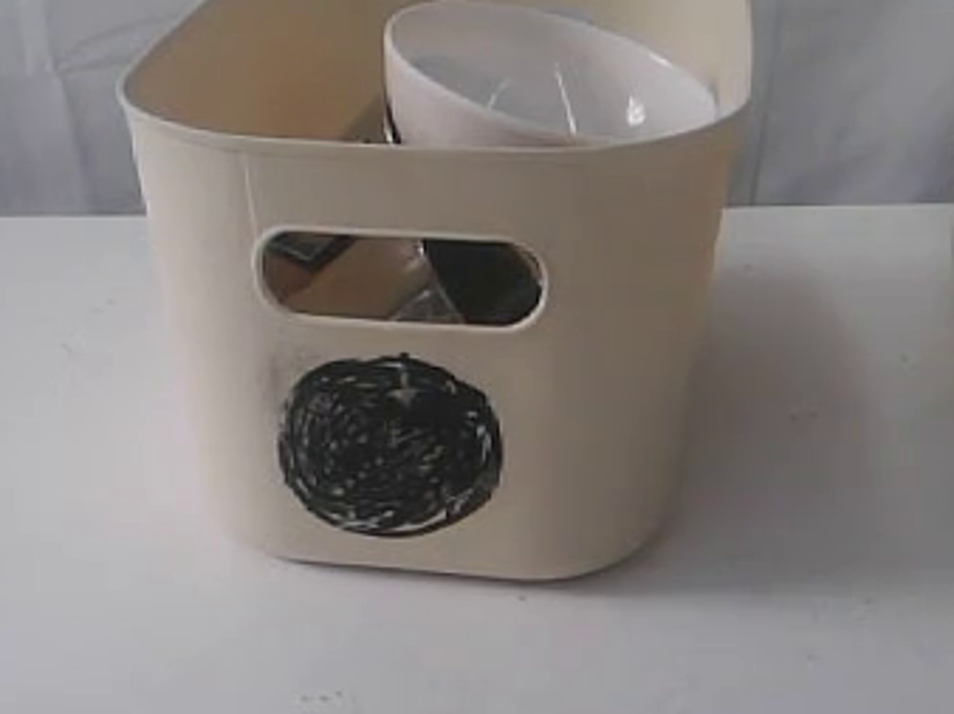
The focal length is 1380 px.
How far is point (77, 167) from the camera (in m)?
0.753
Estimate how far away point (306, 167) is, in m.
0.352
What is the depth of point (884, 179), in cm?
75.0
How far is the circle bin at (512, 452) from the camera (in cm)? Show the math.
True size ≈ 15.5 cm
Edges: (159, 262), (712, 262)
Size in pixels = 712 - 159 = 553 px
Distance from the camera = focal length × true size / size in pixels = 1380 × 15.5 / 553 = 38.7 cm
